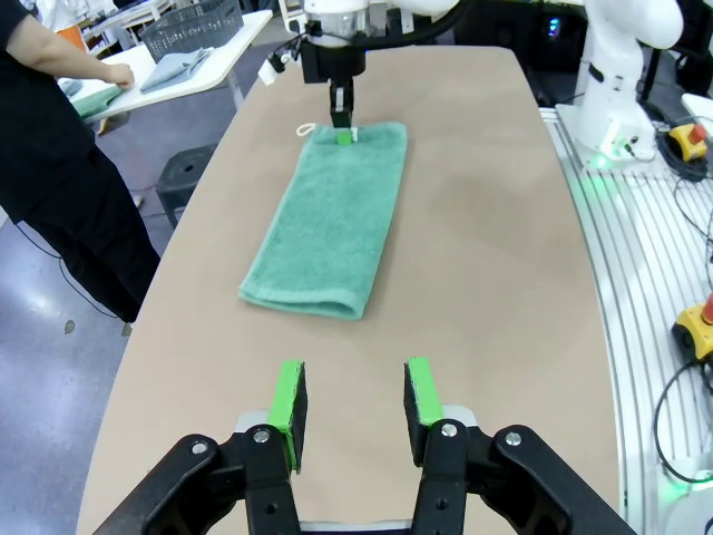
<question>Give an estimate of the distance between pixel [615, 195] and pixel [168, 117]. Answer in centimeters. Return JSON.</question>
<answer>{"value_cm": 295.7}</answer>
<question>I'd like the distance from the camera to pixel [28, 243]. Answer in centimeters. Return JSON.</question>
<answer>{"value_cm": 217.1}</answer>
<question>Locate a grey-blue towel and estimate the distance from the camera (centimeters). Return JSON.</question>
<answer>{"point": [178, 68], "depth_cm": 93.4}</answer>
